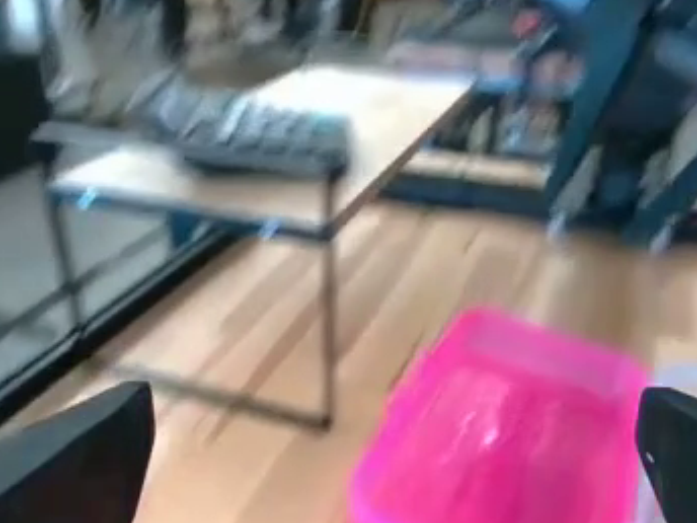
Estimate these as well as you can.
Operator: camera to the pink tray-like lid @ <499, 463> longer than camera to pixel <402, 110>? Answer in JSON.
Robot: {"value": false}
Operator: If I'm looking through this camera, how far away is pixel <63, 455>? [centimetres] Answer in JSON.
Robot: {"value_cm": 7.7}
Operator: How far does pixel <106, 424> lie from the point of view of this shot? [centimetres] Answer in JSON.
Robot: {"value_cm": 8.7}
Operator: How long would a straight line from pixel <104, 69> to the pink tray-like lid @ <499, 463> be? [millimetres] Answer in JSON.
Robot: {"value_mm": 3728}
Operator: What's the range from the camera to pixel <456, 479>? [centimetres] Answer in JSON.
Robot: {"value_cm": 38.1}
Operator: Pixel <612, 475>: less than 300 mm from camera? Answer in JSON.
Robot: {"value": false}
